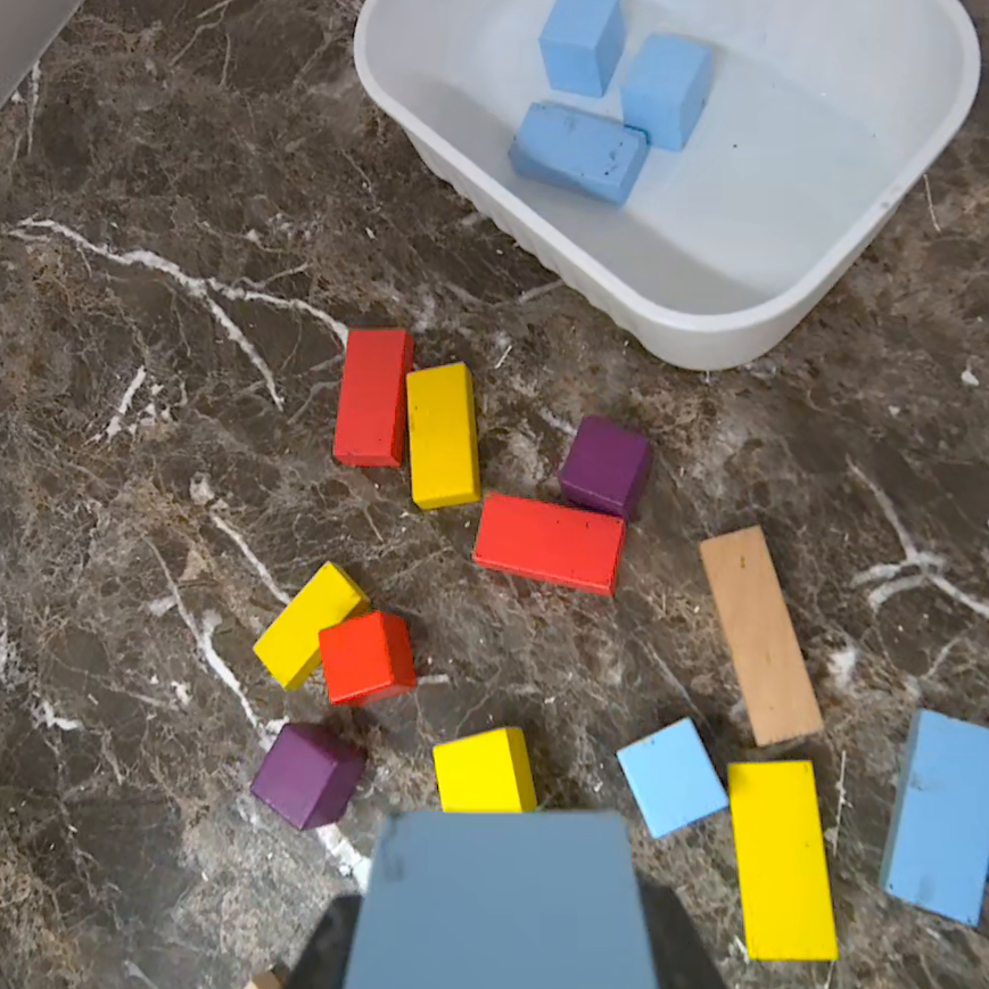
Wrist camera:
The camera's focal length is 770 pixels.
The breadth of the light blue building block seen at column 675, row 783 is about 3 cm.
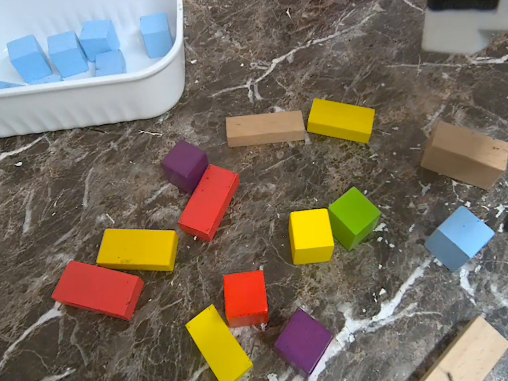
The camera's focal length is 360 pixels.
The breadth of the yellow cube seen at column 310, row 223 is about 3 cm.
